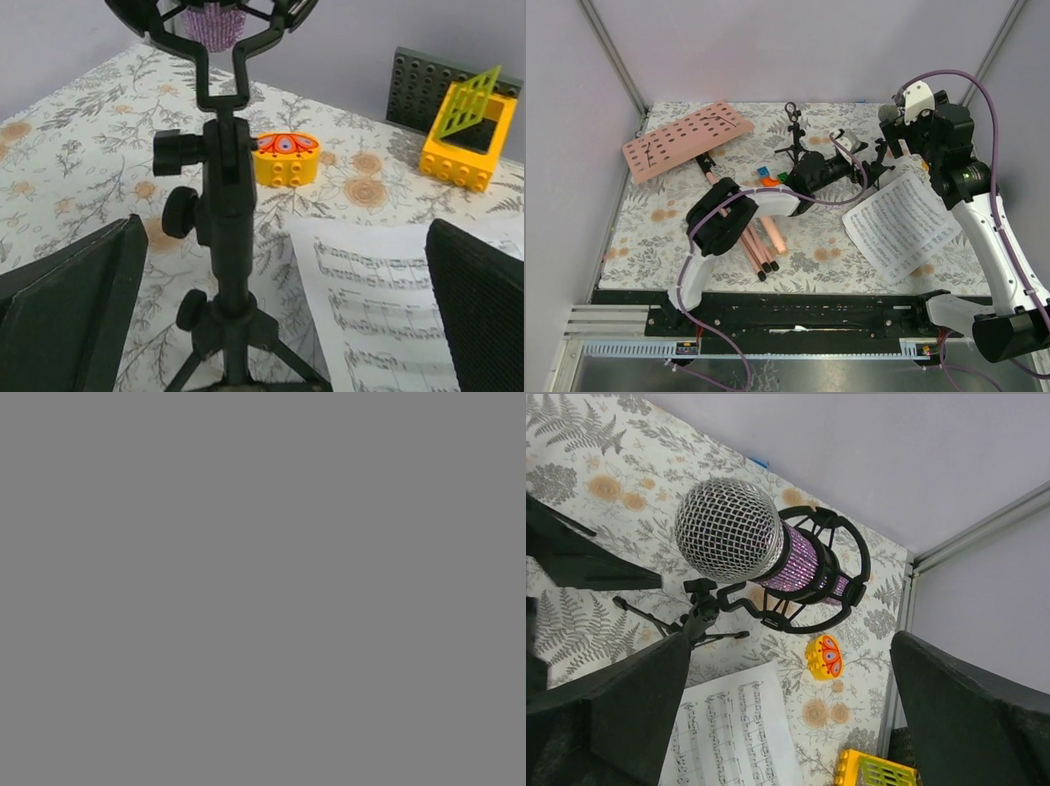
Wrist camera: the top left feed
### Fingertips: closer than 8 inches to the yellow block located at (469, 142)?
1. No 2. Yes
1

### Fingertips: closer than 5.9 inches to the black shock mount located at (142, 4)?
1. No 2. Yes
2

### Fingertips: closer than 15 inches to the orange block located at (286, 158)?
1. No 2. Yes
2

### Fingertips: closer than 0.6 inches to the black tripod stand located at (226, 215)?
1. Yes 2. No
2

